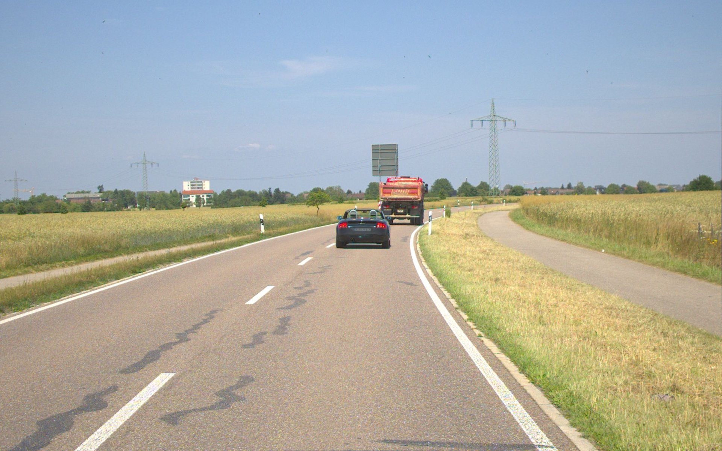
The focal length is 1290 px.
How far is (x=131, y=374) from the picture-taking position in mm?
11441

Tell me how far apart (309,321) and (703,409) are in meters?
8.14

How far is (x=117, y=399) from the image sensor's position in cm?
1011

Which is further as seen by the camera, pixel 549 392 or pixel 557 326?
pixel 557 326

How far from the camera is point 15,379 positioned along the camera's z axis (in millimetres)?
11066

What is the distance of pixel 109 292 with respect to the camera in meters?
21.4

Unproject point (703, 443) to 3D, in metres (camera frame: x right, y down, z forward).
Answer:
(2.08, 1.33, 7.77)

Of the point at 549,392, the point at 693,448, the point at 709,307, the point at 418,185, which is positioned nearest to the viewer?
the point at 693,448

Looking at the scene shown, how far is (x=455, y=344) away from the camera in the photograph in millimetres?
14139

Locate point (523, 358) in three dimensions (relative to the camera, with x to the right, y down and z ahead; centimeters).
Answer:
(163, 135, 1272)

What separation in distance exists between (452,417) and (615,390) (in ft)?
5.20

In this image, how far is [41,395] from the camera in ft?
33.3

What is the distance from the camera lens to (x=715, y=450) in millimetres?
7448

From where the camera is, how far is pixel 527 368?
11.8m

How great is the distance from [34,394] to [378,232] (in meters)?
30.7

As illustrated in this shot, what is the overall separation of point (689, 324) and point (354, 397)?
932 cm

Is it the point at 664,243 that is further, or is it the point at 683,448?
the point at 664,243

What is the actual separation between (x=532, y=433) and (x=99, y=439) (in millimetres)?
2884

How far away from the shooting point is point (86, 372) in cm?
1151

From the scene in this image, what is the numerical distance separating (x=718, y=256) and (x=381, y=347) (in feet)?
69.6

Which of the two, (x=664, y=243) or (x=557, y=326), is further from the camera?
(x=664, y=243)

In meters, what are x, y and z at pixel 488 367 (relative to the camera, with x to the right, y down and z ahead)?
(1.23, 1.38, 12.18)

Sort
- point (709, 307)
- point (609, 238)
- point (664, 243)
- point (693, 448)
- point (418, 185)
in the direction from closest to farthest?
point (693, 448)
point (709, 307)
point (664, 243)
point (609, 238)
point (418, 185)
